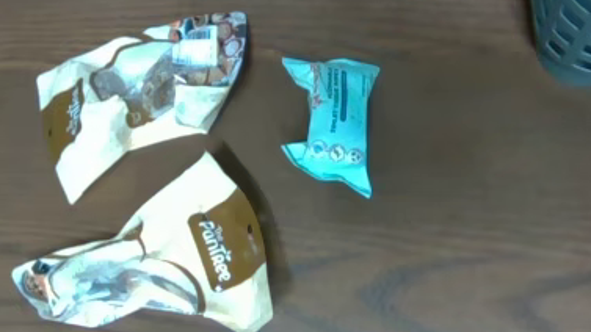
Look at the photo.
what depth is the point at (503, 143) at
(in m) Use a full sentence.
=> The camera sees the point at (503, 143) at a depth of 0.438 metres.
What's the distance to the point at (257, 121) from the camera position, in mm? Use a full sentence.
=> From the lens, the point at (257, 121) is about 473 millimetres away.
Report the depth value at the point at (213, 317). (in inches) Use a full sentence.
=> The distance from the camera to the point at (213, 317) is 15.5 inches.
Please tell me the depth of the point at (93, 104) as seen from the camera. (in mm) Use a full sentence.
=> Looking through the camera, the point at (93, 104) is about 453 millimetres away.
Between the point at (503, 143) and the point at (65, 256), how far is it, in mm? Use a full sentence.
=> The actual distance between the point at (65, 256) and the point at (503, 143) is close to 390 millimetres.
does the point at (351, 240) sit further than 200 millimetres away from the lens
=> Yes.
